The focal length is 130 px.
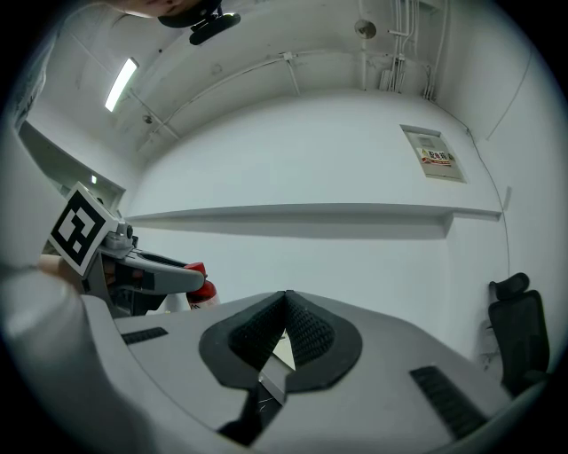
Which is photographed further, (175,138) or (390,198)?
(175,138)

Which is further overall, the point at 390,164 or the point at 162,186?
the point at 162,186

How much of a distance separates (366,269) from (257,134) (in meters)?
1.419

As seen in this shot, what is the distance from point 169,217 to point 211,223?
819 millimetres

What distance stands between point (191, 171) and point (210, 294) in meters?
1.632

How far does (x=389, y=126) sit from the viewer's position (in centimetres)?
76.6

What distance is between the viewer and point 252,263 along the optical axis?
89.4 centimetres

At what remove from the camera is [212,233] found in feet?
3.561

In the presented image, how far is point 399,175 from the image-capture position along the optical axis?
2.082ft

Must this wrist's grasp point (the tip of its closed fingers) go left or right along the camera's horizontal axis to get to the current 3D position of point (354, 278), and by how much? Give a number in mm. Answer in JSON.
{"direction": "right", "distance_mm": 412}

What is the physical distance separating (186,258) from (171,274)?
129.4cm

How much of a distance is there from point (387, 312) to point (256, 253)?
0.904 m

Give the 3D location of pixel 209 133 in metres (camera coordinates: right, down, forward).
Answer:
(-1.064, -1.307, 1.516)

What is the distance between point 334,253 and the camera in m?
0.773

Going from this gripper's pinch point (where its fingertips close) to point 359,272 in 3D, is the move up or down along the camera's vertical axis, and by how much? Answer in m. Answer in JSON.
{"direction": "down", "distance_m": 0.219}

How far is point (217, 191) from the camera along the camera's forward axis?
0.998 m

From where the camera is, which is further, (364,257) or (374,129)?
(374,129)

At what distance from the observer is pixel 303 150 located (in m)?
0.888

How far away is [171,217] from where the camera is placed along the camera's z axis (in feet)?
4.466

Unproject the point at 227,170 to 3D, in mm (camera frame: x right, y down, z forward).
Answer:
(-489, -477, 1052)

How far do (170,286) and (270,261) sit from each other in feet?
2.540

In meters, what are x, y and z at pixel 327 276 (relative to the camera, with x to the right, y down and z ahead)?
(0.251, 0.297, 0.743)

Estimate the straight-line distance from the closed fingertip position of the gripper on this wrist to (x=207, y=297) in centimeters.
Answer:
11.3

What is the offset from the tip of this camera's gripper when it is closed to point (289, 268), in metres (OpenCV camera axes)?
(0.040, 0.213, 0.710)

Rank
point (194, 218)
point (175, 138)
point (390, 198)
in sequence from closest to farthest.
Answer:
1. point (390, 198)
2. point (194, 218)
3. point (175, 138)

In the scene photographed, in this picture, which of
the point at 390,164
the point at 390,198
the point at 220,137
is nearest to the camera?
the point at 390,198

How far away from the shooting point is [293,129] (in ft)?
3.303
